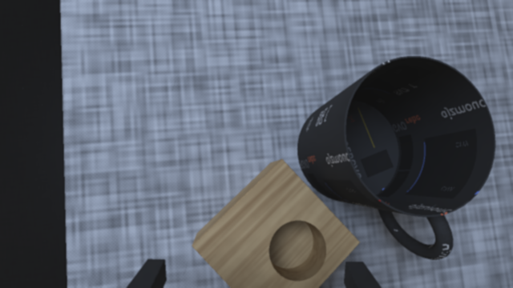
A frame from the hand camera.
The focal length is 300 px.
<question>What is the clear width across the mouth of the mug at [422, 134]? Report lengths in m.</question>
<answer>0.09 meters</answer>
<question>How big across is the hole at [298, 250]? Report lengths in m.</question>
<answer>0.04 meters</answer>
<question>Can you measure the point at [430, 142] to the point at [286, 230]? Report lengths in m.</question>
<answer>0.13 meters</answer>
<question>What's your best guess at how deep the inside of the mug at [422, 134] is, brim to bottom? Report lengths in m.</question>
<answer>0.10 meters</answer>
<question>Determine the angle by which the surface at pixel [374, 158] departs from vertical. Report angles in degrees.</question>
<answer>90 deg</answer>
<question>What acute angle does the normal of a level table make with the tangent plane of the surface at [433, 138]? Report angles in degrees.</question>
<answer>0 deg</answer>
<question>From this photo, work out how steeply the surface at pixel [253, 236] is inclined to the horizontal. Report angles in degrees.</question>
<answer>0 deg</answer>
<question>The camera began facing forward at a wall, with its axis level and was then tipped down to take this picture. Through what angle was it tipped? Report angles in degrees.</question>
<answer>80 deg</answer>
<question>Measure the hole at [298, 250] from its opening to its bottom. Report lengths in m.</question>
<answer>0.03 meters</answer>
